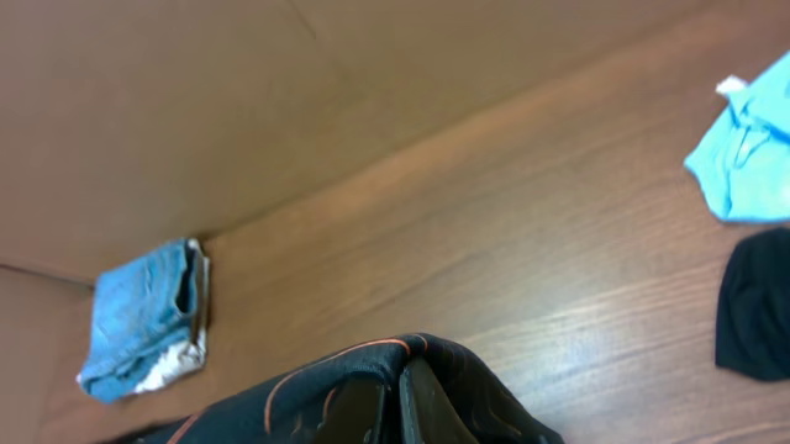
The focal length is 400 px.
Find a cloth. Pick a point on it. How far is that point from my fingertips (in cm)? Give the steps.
Where the fingertips would meet: at (390, 367), depth ≈ 9.5 cm
Cloth: at (152, 291), depth ≈ 77.0 cm
Ahead = object depth − fingertip depth = 77.0 − 9.5 = 67.5 cm
Right of the fingertips ≈ -46.3 cm
Down from the fingertips ≈ 10.3 cm
Total distance = √(ahead² + right² + down²) = √(67.5² + (-46.3)² + 10.3²) = 82.5 cm
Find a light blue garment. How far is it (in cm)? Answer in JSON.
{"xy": [738, 160], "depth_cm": 48.7}
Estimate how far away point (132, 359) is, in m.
0.728
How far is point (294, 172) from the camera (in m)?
0.761
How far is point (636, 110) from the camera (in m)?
0.585
